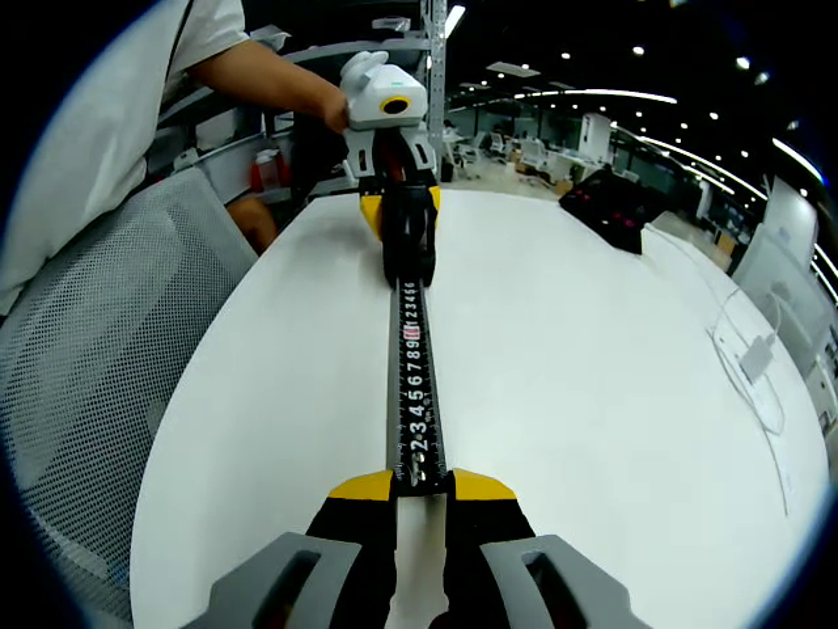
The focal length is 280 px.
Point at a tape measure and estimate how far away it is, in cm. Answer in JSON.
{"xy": [417, 452], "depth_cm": 12.0}
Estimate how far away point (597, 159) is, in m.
3.736
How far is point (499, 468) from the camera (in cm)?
12.9
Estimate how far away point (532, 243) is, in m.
0.333
